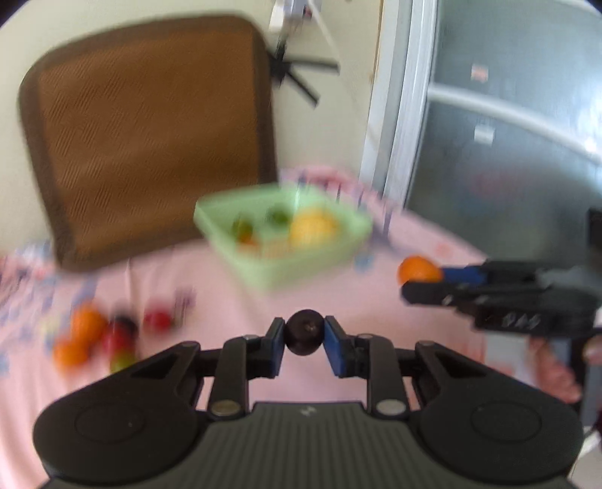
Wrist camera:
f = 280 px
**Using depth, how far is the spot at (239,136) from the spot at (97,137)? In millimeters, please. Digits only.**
223

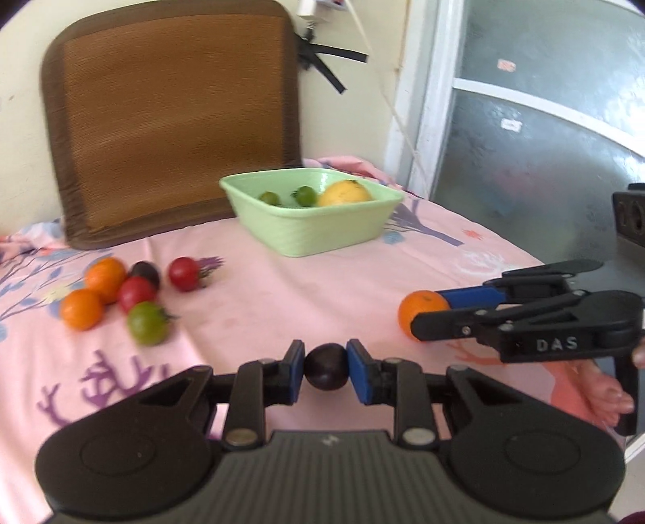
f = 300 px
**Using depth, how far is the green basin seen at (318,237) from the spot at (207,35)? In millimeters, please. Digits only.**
334

